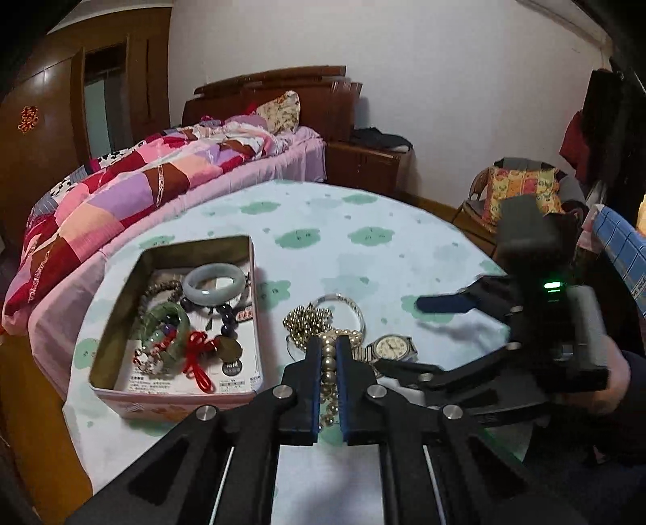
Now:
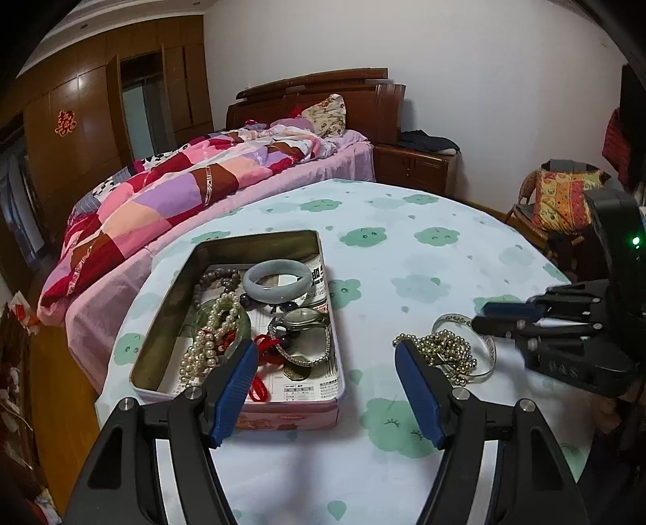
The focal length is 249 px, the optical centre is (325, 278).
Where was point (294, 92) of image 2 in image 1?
[251, 88]
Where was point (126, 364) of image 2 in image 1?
[85, 368]
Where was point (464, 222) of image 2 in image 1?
[400, 221]
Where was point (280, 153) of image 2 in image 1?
[231, 151]
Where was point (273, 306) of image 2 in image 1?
[210, 308]
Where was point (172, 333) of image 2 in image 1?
[123, 336]
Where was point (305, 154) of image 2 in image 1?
[256, 152]
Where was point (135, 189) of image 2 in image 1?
[91, 190]
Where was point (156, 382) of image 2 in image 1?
[112, 381]
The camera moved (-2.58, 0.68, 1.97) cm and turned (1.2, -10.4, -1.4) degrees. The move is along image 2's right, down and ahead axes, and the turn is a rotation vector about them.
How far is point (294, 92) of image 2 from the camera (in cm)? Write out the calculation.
Same point in image 1: (251, 88)
Lens distortion: too large to triangulate
Depth ~ 177.3 cm
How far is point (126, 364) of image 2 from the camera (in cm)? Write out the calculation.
Same point in image 1: (85, 368)
Lens distortion: too large to triangulate
Depth ~ 17.6 cm
